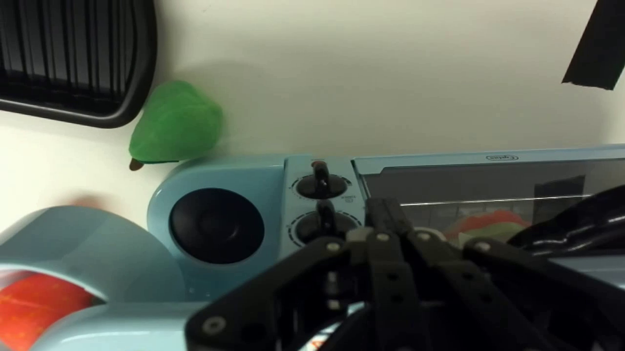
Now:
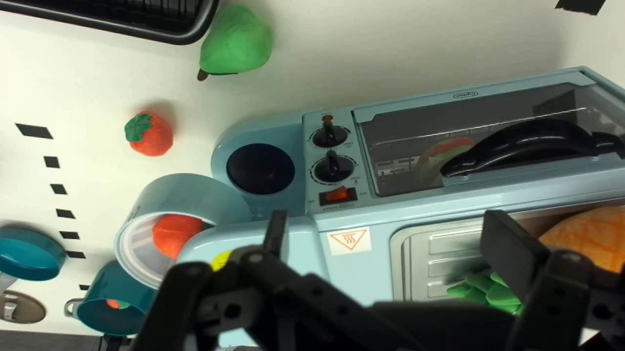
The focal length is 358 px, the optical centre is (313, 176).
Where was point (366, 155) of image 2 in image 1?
hidden
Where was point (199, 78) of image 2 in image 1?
[132, 167]
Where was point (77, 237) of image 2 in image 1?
out of view
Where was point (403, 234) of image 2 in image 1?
out of view
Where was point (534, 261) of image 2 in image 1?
on the gripper
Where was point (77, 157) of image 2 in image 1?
out of view
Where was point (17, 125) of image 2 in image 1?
out of view
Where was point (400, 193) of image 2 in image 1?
hidden
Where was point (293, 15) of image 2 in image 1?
[249, 95]
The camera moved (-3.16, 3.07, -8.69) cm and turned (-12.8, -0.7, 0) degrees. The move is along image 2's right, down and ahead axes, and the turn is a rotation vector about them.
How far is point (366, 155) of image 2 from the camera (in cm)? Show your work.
Same point in image 1: hidden, so can't triangulate
Depth ≈ 34.8 cm
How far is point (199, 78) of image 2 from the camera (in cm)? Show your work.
Same point in image 1: (132, 167)
Lens distortion: small
With the camera's turn undone = (132, 167) rotated by (12.8, 0.7, 0) degrees = (132, 85)
Shift in x = 132 - 199 = -67 px
Pixels from centre = 132 - 313 = -181 px
Depth = (focal length × move right - pixels from centre × move ahead) / shift = (358 × (-3.16) - (-181) × (-8.69)) / (-67) = (-1131.28 - 1572.89) / (-67) = -2704.17 / (-67) = 40.4 cm
